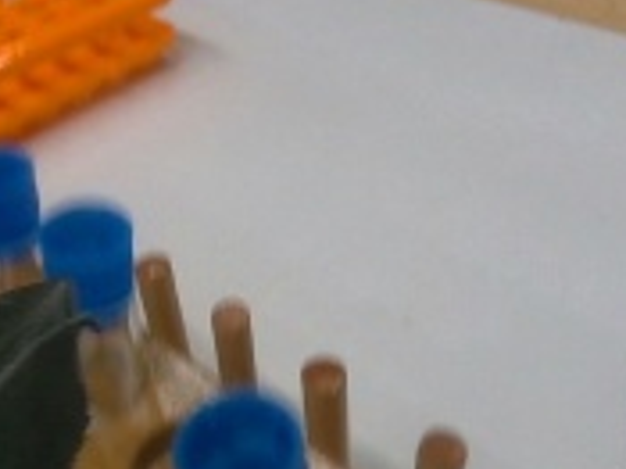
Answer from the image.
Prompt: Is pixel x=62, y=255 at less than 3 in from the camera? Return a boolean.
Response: false

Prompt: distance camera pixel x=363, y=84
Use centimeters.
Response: 41.5 cm

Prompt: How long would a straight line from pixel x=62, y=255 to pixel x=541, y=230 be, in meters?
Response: 0.231 m

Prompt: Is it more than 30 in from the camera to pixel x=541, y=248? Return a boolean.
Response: false

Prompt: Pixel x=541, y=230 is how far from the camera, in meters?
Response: 0.316 m

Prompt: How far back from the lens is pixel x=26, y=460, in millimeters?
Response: 74 mm

